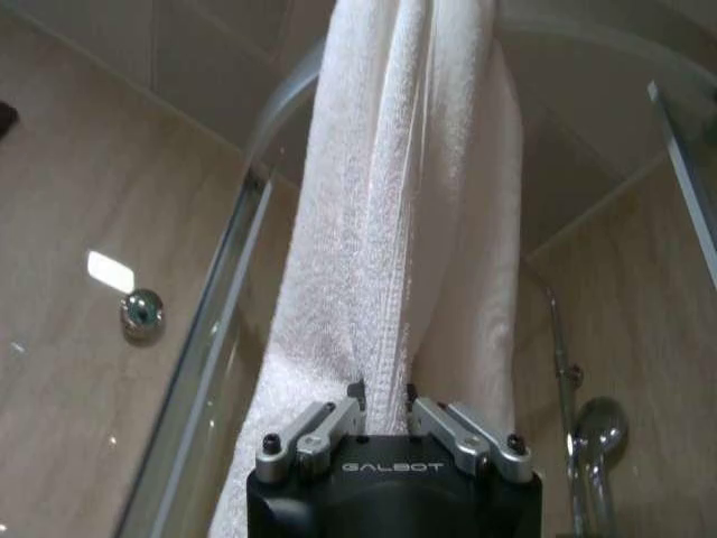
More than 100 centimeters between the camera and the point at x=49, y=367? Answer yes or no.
no
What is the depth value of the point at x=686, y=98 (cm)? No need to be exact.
42 centimeters from the camera.
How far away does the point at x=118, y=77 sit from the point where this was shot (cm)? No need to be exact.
I'd say 98 centimeters.
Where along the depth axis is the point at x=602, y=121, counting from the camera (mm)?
Roughly 815 millimeters from the viewpoint.
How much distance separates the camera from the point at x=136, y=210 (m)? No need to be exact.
Roughly 0.89 meters from the viewpoint.
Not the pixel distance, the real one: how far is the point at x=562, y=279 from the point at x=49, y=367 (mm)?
Approximately 1198 millimeters.
